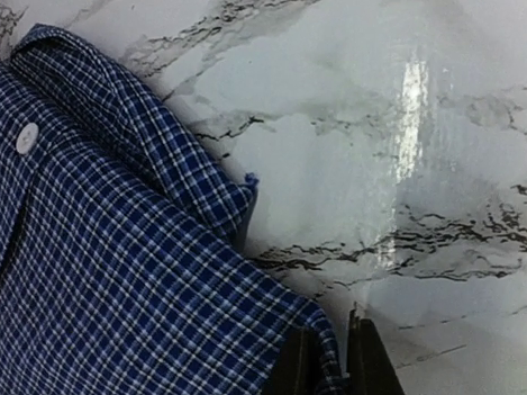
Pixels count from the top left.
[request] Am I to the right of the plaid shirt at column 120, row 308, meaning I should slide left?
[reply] Yes
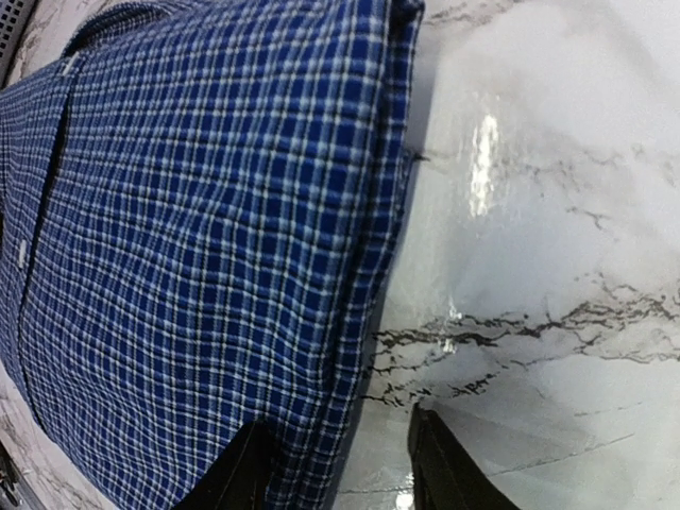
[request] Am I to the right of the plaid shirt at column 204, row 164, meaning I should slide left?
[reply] Yes
